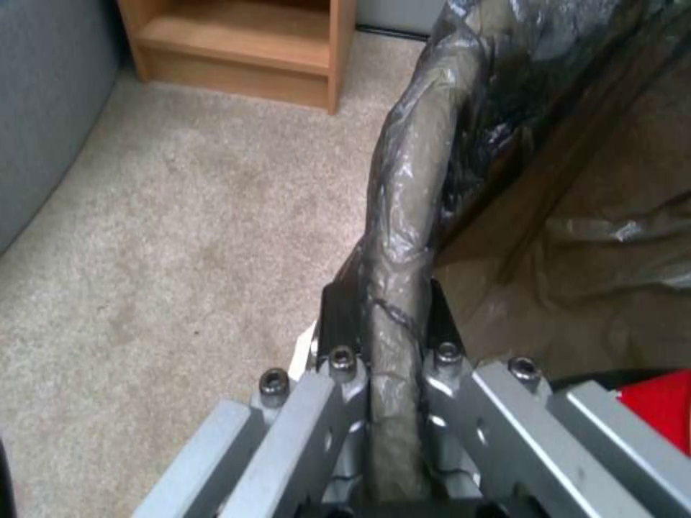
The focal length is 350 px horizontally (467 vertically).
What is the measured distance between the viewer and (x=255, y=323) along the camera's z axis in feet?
1.423

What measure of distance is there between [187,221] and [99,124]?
276 mm

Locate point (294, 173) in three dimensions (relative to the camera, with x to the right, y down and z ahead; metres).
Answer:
(-0.086, -0.111, 0.590)

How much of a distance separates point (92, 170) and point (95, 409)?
1.092ft

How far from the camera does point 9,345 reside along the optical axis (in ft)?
1.322

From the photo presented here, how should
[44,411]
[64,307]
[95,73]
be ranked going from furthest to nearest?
[95,73] → [64,307] → [44,411]

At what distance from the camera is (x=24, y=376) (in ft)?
1.265

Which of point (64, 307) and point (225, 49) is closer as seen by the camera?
point (64, 307)

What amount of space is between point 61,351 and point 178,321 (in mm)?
130

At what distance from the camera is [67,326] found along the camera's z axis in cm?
42.1

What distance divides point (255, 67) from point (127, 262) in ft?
1.245

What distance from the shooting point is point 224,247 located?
1.629 ft

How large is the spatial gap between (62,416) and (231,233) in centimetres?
24.9

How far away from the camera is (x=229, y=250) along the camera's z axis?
0.494 metres

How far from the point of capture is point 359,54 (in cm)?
84.8

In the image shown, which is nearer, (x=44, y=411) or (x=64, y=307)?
(x=44, y=411)

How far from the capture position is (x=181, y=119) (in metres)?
0.652

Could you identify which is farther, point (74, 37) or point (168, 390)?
point (74, 37)

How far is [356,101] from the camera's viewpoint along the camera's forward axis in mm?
729

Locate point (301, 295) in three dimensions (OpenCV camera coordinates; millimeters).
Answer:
(-58, 33, 460)

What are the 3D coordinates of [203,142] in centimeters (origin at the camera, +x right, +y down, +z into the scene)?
(-25.3, -15.8, 62.0)

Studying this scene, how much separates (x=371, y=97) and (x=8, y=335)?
2.131ft

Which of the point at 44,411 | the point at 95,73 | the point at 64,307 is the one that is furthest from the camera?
the point at 95,73
